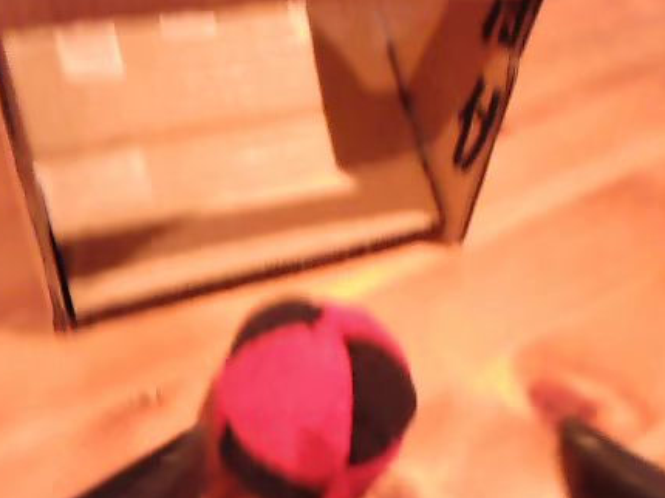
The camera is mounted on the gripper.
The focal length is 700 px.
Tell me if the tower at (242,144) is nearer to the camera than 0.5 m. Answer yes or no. Yes.
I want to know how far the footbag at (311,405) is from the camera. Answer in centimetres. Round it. About 18 cm.
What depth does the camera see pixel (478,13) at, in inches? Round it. About 9 in.
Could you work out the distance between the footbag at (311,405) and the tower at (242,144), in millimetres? About 118 mm.
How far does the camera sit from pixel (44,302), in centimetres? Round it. About 26 cm.
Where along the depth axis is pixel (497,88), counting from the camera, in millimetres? About 225 mm.
